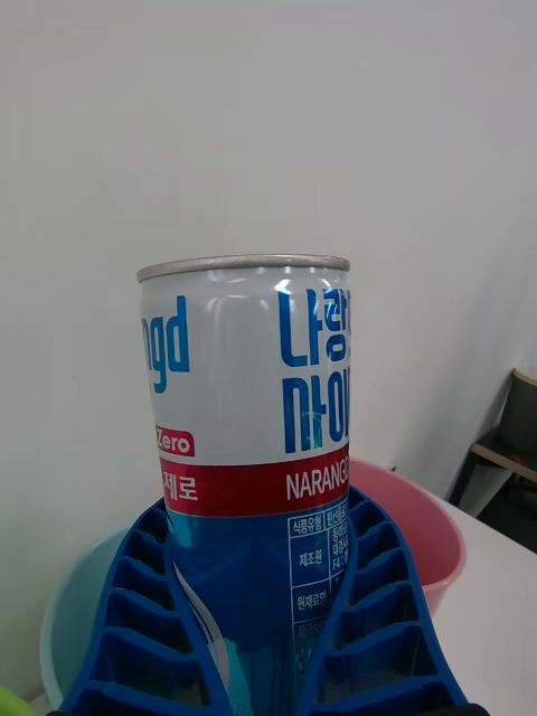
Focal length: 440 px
Q: What distance is the spot at pixel <440, 478> from the camera at?
[a] 122.6 cm
[b] 203.2 cm
A: a
Q: In this image, which is closer: the spot at pixel <144, 97> or the spot at pixel <486, 411>?
[a] the spot at pixel <486, 411>
[b] the spot at pixel <144, 97>
A: b
Q: depth from camera for the spot at pixel <232, 12>
[a] 43.3 cm
[b] 29.8 cm
[c] 63.0 cm
A: b
Q: Which of the two, the spot at pixel <236, 48> or the spot at pixel <520, 424>, is further from the camera?
[a] the spot at pixel <236, 48>
[b] the spot at pixel <520, 424>
A: b
